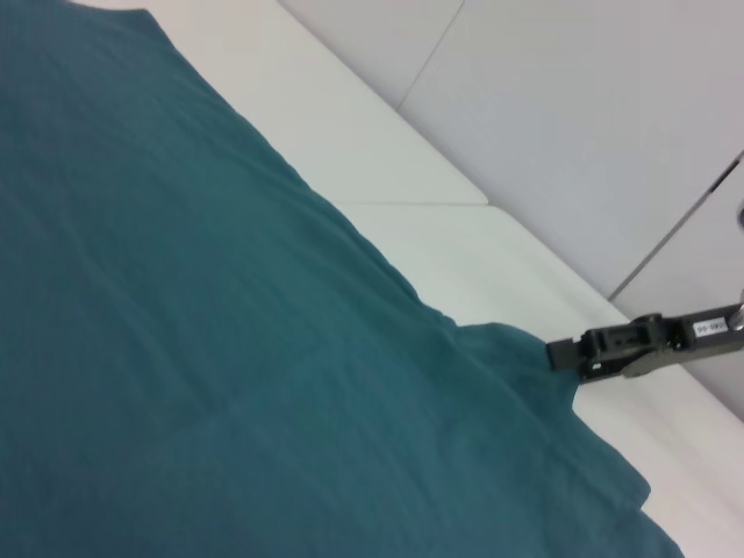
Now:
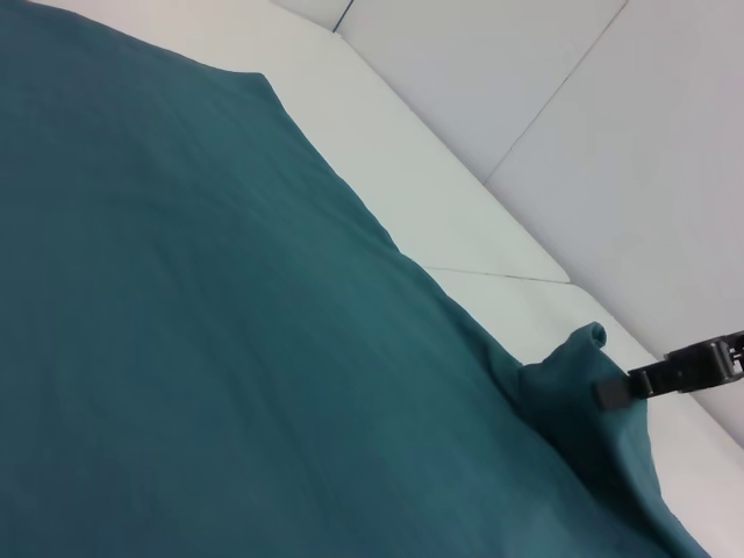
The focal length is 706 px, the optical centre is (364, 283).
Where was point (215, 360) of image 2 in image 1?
[111, 321]
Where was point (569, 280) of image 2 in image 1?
[487, 202]
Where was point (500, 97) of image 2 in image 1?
[404, 18]
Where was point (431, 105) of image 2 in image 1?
[336, 32]
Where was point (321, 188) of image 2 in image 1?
[220, 129]
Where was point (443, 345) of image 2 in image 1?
[359, 280]
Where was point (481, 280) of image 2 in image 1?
[397, 210]
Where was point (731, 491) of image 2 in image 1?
[650, 389]
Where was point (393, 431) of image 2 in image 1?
[310, 372]
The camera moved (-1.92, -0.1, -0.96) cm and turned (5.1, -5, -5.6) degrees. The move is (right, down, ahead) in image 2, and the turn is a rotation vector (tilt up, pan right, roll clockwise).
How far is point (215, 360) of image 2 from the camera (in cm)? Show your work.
In image 1: (111, 321)
Lens distortion: small
With the camera's turn undone = (111, 321) rotated by (-5.1, 5, 5.6) degrees = (172, 361)
Disparity in x = 172 − 215 = -43 px
Pixels from centre = 172 − 364 = -192 px
Depth = (focal length × move right − pixels from centre × move ahead) / disparity = (706 × (-1.92) − (-192) × (-0.96)) / (-43) = (-1355.52 − 184.32) / (-43) = -1539.84 / (-43) = 35.8 cm
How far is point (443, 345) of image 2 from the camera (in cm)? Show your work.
In image 1: (359, 280)
Lens distortion: small
With the camera's turn undone = (359, 280) rotated by (-5.1, 5, 5.6) degrees = (418, 346)
Disparity in x = 418 − 443 = -25 px
Pixels from centre = 418 − 364 = 54 px
Depth = (focal length × move right − pixels from centre × move ahead) / disparity = (706 × (-1.92) − 54 × (-0.96)) / (-25) = (-1355.52 − (-51.84)) / (-25) = -1303.68 / (-25) = 52.1 cm
